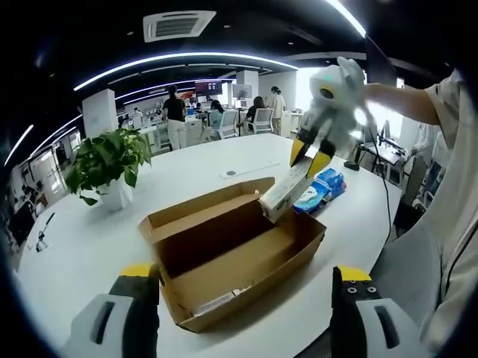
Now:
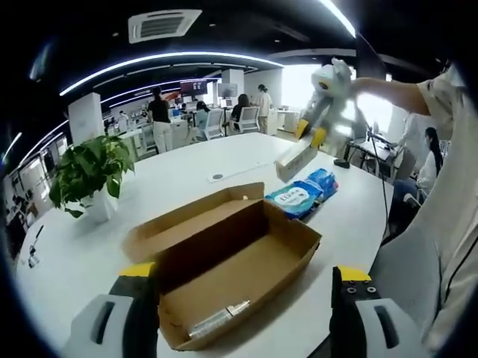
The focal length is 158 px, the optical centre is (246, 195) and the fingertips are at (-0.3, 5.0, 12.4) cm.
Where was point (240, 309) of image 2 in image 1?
[245, 292]
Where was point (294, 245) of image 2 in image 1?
[300, 235]
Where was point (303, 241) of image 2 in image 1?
[309, 232]
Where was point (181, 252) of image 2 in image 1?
[192, 237]
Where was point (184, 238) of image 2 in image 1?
[197, 223]
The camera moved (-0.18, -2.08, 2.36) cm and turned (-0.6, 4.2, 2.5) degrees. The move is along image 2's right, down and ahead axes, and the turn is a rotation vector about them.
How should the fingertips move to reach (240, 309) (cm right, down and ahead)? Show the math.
In image 1: (245, 292)
Lens distortion: too large to triangulate
Estimated depth: about 20.1 cm
Right of the camera: about -1.0 cm
Down from the camera: about 18.2 cm
Offset = (right, down, depth) - fingertips = (-1.0, 18.2, 20.1) - (-0.3, 5.0, 12.4) = (-0.7, 13.2, 7.7) cm
Between the fingers? no
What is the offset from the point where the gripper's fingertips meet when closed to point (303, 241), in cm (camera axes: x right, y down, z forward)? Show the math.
In image 1: (309, 232)
Lens distortion: too large to triangulate
Estimated depth: about 28.6 cm
Right of the camera: about 11.2 cm
Down from the camera: about 9.1 cm
Offset = (right, down, depth) - fingertips = (11.2, 9.1, 28.6) - (-0.3, 5.0, 12.4) = (11.5, 4.1, 16.2) cm
Between the fingers? no
